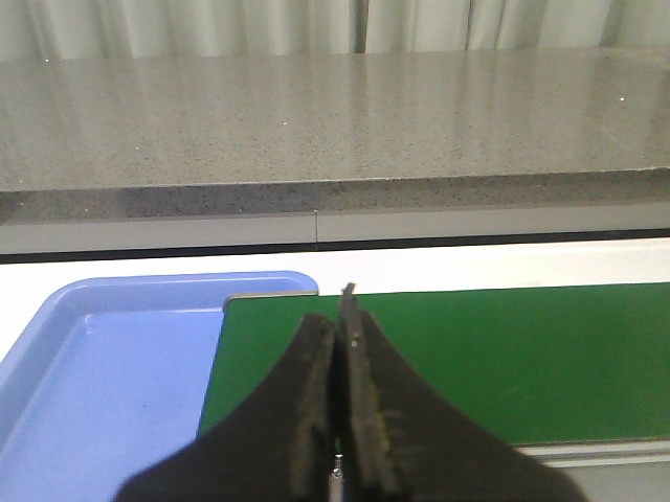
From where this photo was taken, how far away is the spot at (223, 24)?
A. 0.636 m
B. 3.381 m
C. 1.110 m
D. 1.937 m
C. 1.110 m
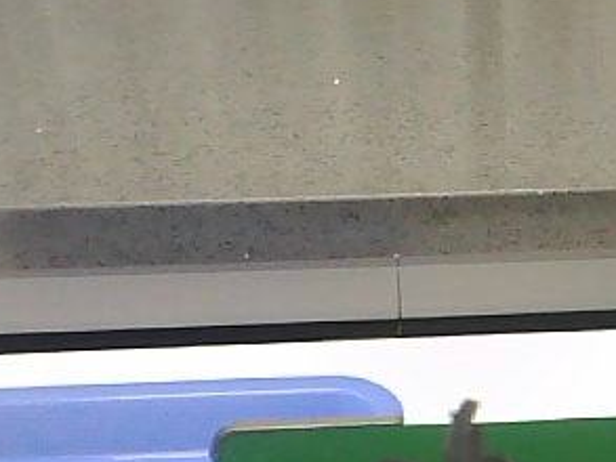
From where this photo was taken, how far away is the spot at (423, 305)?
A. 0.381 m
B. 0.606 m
B. 0.606 m
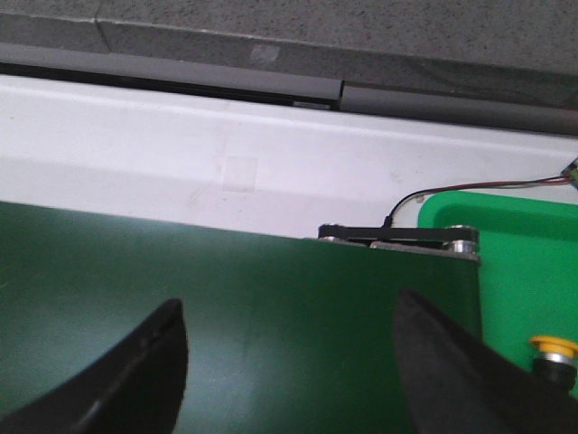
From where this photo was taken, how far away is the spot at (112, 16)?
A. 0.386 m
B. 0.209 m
A. 0.386 m
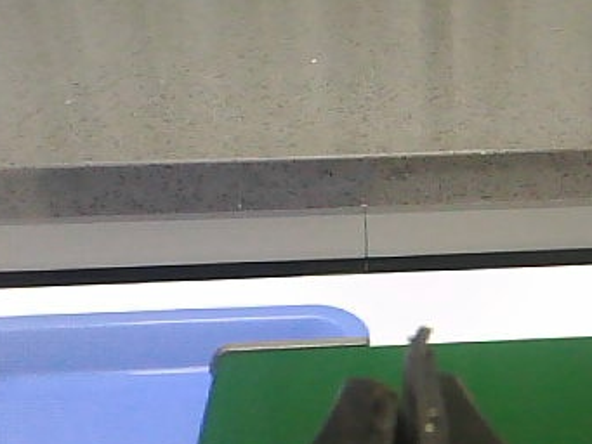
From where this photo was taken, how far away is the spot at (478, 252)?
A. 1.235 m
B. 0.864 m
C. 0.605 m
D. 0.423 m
C. 0.605 m
